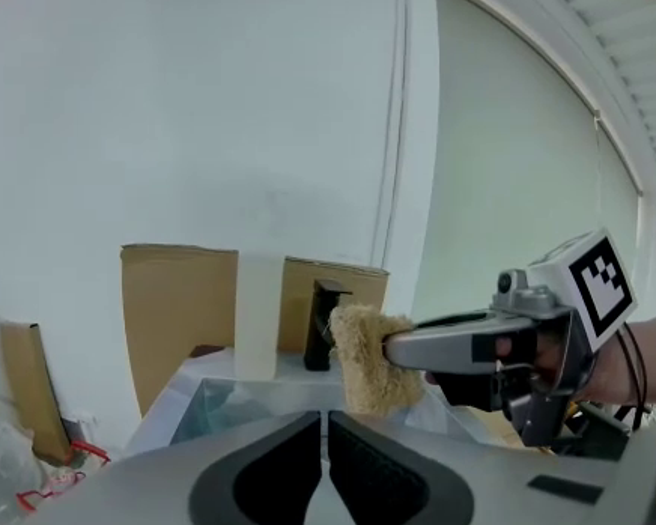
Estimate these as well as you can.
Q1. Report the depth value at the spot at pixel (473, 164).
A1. 30.7 in

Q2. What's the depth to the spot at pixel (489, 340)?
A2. 5.0 in

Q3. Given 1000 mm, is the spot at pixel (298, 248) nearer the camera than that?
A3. Yes

